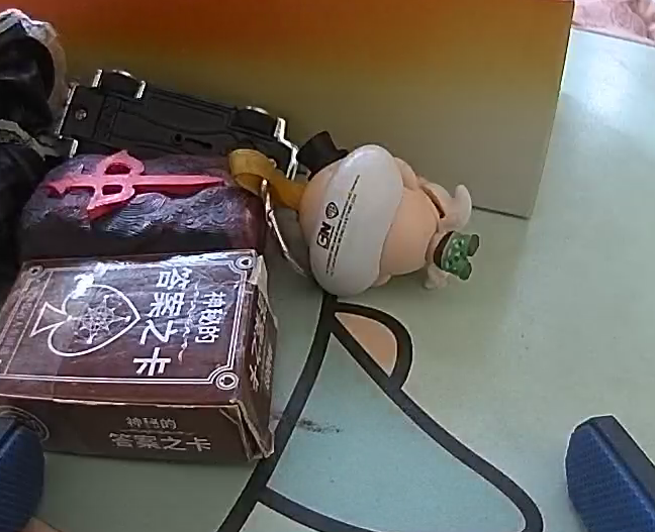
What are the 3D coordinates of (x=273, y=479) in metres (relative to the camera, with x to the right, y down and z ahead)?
(-0.012, 0.048, 0.133)

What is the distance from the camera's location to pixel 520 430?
14.6 centimetres

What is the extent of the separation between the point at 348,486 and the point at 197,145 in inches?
4.15

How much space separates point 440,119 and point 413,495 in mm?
120

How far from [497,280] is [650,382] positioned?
0.197 feet

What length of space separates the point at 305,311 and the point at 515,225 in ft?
0.290

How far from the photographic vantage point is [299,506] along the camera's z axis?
0.130 m

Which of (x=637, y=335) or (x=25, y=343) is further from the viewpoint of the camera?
(x=637, y=335)

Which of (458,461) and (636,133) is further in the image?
(636,133)

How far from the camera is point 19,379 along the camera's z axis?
0.117 m

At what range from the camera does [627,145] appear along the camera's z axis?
10.36 inches

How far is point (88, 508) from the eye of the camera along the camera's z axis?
0.123 metres

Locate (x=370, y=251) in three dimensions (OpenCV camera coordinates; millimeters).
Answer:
(11, -4, 160)

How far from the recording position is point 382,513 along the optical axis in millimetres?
129

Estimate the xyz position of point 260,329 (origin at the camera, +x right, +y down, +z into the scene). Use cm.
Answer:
(-1.5, 1.4, 13.7)

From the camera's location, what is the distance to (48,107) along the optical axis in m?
0.181

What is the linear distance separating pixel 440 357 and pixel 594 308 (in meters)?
0.057

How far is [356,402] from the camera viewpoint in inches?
5.99

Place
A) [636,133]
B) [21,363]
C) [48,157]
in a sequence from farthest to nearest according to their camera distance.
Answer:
[636,133] → [48,157] → [21,363]

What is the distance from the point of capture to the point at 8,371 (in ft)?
0.389

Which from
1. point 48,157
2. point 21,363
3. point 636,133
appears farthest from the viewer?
point 636,133

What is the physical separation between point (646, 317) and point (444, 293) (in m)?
0.068
